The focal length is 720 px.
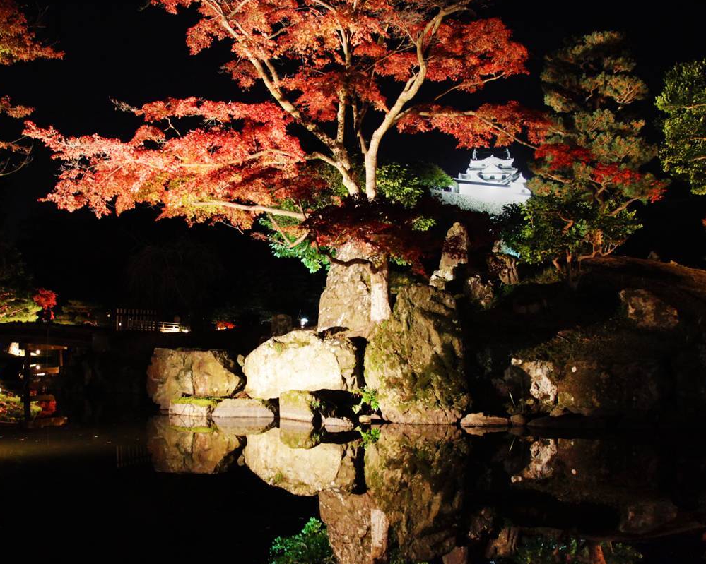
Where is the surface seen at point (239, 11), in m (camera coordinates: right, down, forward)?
(-2.28, -5.37, 14.50)

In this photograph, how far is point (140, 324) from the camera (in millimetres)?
28356

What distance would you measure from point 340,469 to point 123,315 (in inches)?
796

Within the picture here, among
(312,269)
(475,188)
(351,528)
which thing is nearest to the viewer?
(351,528)

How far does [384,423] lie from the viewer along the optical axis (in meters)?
15.4

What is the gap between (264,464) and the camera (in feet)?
35.2

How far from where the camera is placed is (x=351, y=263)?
15.5 meters

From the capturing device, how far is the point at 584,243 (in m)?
22.9

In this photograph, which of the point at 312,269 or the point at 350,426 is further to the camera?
the point at 312,269

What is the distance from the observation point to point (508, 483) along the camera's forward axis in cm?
945

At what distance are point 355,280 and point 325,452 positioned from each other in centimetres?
662

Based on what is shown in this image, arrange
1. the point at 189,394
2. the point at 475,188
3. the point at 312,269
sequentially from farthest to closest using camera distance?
the point at 475,188, the point at 312,269, the point at 189,394

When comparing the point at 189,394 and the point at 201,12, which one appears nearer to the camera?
the point at 201,12

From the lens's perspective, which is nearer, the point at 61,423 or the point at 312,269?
the point at 61,423

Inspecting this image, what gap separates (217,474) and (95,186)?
7335mm

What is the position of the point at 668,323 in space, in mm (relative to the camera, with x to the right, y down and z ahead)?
(7000, 964, 16920)

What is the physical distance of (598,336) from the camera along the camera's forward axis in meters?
16.6

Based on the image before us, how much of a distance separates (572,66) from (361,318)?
12666 millimetres

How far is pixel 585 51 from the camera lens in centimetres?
2425

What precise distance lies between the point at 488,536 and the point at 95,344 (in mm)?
22063

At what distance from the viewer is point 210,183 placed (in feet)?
48.7

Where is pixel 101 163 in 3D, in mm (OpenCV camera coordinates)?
(-5089, -2407, 14278)

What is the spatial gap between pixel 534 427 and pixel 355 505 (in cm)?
828
